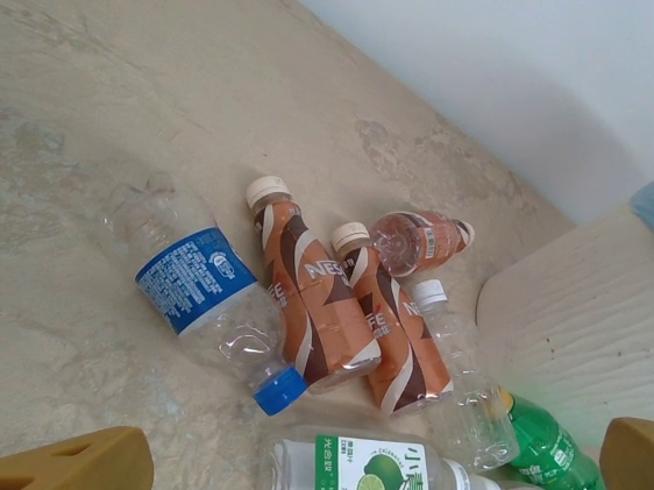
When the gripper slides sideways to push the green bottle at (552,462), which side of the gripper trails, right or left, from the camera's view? left
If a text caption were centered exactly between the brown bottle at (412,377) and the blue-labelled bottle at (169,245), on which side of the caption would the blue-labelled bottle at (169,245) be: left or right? left
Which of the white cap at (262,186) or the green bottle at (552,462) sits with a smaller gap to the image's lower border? the green bottle
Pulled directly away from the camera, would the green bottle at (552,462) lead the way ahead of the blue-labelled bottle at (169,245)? yes
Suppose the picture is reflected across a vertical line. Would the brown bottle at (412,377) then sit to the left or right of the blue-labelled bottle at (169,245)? left
